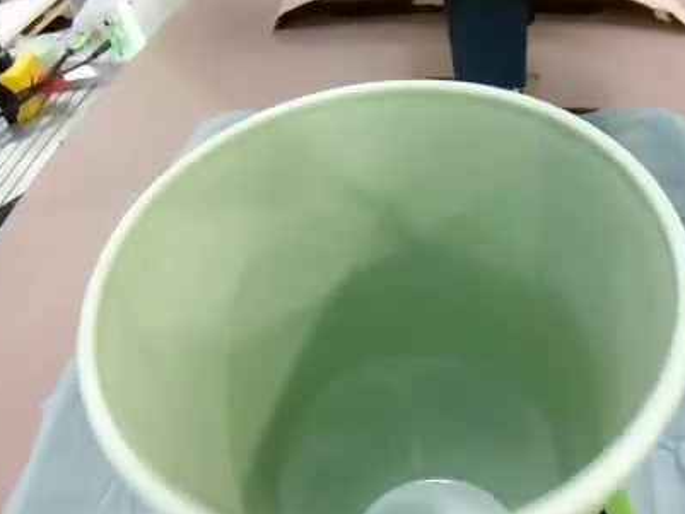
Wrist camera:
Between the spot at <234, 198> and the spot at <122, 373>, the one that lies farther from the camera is the spot at <234, 198>.
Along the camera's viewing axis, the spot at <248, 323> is 127 mm out.
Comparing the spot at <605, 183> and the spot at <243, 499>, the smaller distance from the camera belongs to the spot at <605, 183>.
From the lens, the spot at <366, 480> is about 175 mm away.
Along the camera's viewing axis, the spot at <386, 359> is 154 mm out.
